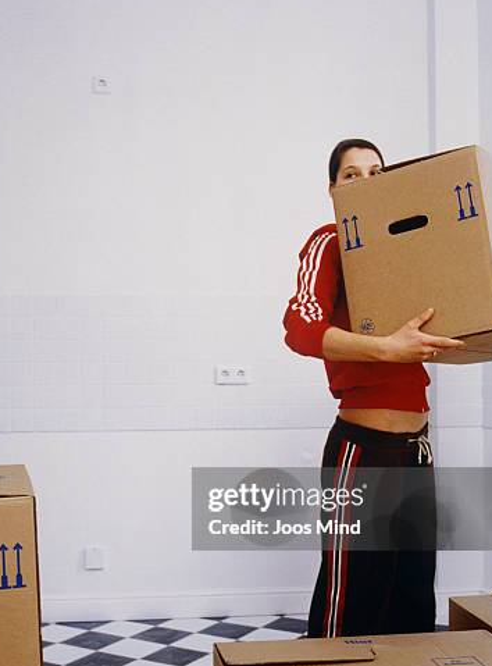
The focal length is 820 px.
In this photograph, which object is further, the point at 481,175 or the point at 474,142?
the point at 474,142

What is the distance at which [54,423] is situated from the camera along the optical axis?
3.16 metres

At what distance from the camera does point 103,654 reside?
2725mm

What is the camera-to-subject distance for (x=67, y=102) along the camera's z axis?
10.6 ft

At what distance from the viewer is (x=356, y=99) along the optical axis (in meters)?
3.41

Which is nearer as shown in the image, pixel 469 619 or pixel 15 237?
pixel 469 619

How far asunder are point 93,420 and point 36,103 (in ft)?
4.15

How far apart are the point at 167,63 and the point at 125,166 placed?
0.45 m

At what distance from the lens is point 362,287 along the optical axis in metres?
1.56

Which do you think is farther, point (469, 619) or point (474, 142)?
point (474, 142)

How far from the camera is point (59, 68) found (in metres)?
3.24

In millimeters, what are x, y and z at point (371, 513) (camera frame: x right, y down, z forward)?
(246, 353, 1585)

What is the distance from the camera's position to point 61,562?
3.13 meters

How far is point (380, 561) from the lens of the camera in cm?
158

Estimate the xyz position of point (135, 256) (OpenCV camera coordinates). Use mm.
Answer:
(-439, -303, 3244)

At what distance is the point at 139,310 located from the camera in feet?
10.6

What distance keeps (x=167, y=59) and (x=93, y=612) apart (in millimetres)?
2207

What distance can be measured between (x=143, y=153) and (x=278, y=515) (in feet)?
5.07

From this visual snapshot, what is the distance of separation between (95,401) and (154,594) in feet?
2.62

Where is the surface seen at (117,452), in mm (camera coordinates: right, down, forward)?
(-508, 472, 3192)

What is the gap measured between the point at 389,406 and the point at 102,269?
182 centimetres
